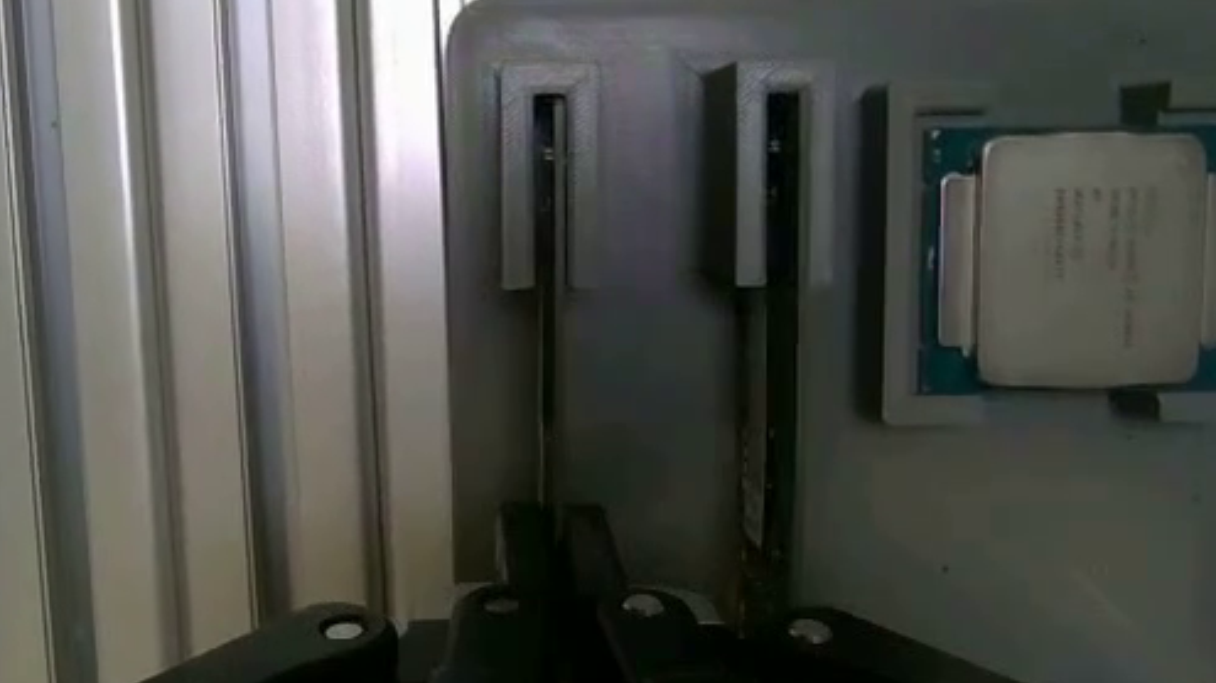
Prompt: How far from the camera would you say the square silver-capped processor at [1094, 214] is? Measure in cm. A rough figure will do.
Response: approx. 16 cm

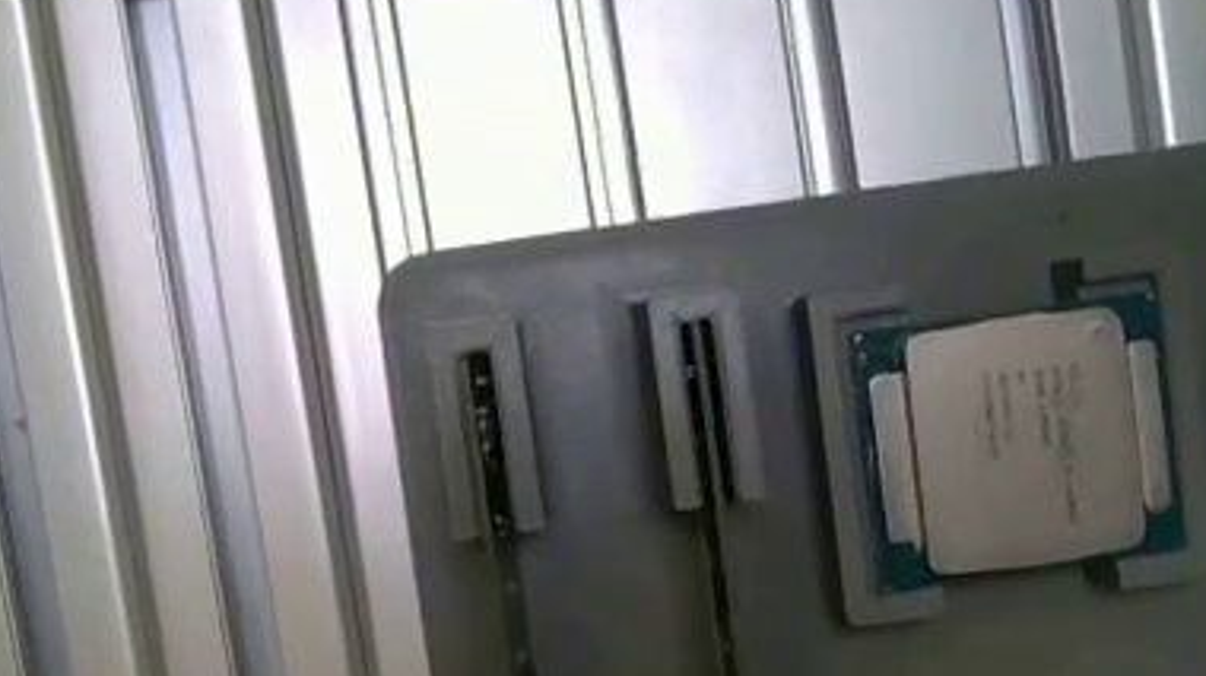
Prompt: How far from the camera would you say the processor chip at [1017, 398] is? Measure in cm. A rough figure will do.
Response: approx. 21 cm

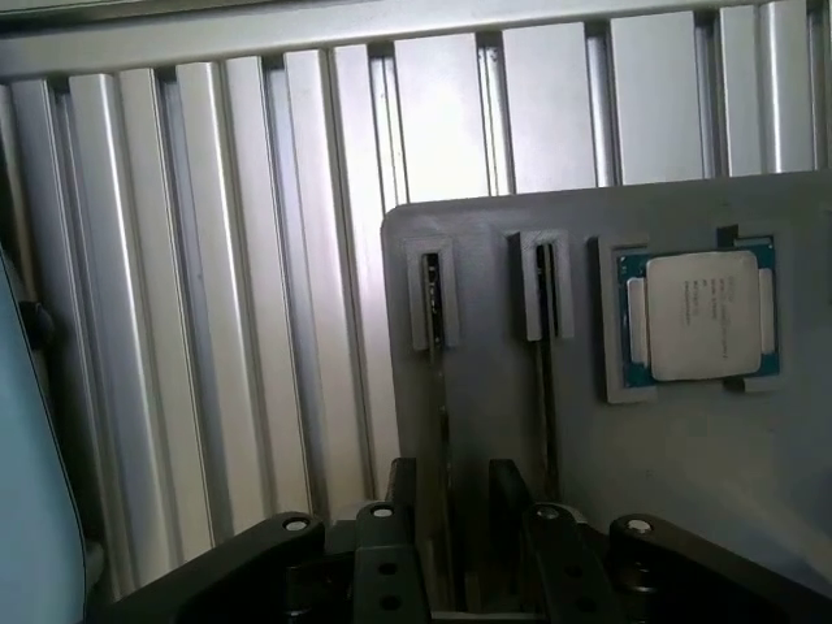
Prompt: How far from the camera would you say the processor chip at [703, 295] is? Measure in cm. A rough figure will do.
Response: approx. 17 cm

